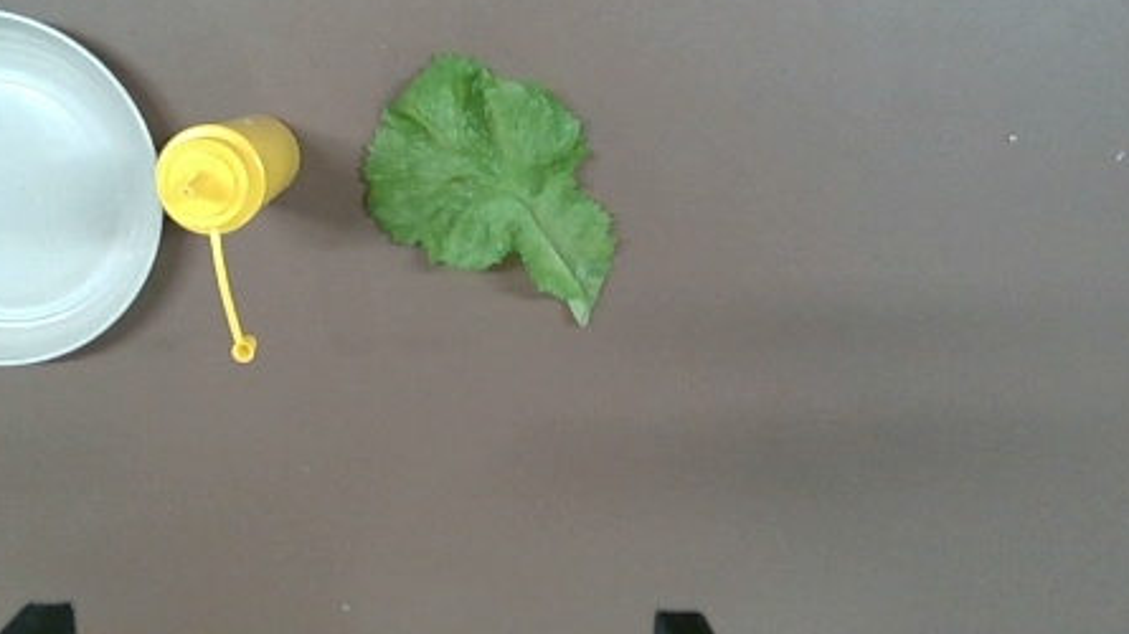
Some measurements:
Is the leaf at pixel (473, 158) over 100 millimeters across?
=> Yes.
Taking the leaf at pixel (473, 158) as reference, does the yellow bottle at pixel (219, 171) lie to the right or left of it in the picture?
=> Left.
